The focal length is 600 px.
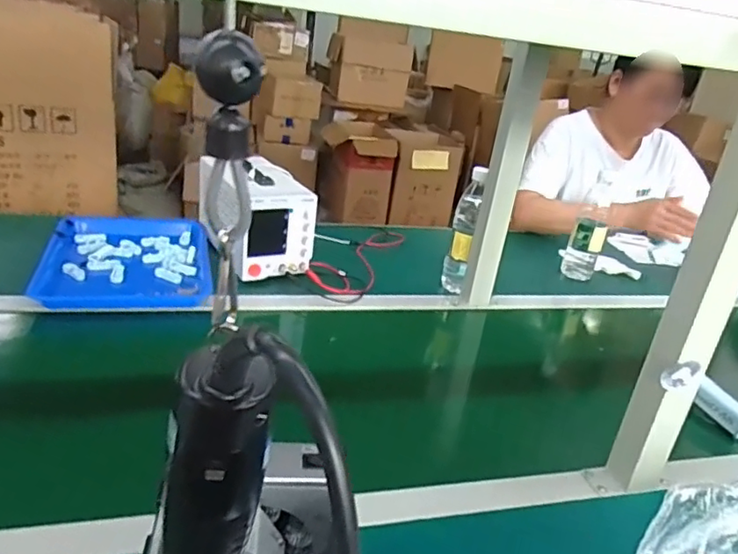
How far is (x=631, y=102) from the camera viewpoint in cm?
153.6

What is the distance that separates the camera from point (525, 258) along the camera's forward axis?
1600 millimetres

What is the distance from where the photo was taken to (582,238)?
125.8cm

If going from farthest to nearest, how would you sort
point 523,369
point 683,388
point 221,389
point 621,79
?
1. point 621,79
2. point 523,369
3. point 683,388
4. point 221,389

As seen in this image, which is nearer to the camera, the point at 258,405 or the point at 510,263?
the point at 258,405

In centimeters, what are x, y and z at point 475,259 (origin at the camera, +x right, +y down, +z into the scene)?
(19.1, -3.1, 106.3)

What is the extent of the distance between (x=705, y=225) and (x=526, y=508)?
343 millimetres

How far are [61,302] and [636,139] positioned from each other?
4.640ft

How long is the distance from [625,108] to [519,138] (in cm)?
74.4

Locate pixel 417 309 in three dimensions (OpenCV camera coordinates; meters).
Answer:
(0.091, 0.060, 1.110)

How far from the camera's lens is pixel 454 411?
1.138m

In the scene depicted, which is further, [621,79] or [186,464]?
[621,79]

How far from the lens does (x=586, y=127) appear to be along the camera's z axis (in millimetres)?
1619

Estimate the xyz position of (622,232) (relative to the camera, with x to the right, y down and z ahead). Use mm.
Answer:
(691, -121, 1624)

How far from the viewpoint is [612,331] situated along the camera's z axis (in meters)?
1.319

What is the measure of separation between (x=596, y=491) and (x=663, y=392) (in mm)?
136

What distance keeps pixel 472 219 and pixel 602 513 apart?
562 millimetres

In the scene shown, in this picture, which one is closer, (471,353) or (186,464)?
(186,464)

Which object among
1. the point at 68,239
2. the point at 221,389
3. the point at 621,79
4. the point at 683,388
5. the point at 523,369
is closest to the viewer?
the point at 221,389

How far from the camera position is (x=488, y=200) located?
1018 millimetres

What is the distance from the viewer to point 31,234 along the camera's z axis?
1.206m

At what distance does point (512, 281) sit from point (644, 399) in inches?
39.26

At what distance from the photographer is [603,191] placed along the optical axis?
128.1 centimetres
